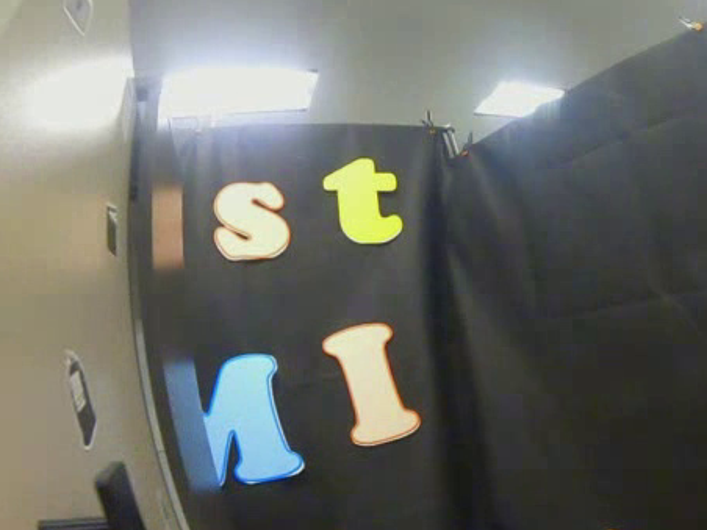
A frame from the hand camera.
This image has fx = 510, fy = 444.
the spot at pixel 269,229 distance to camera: 47.9 inches
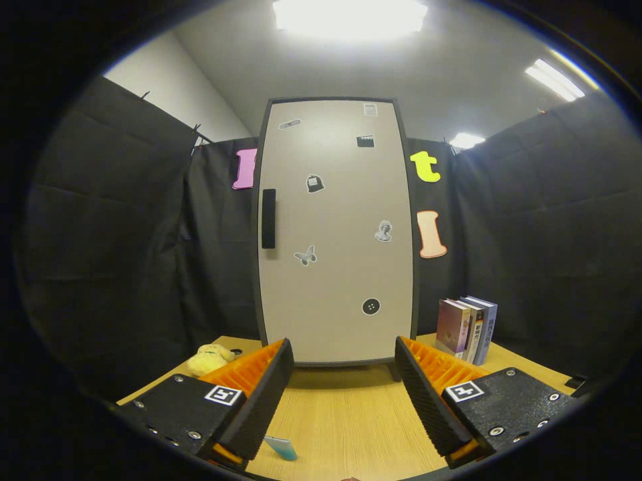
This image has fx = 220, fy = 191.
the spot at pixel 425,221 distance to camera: 45.7 inches
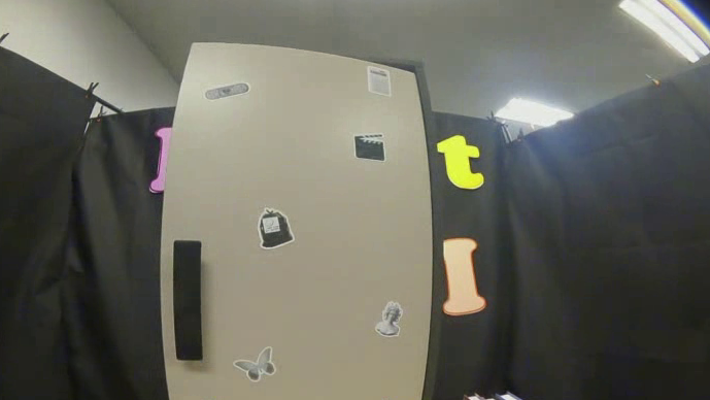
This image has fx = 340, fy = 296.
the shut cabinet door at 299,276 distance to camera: 13.6 inches
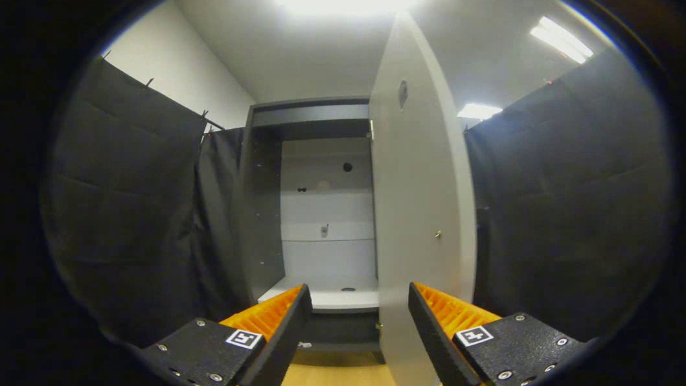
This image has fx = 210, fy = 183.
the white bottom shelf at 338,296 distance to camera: 21.4 inches
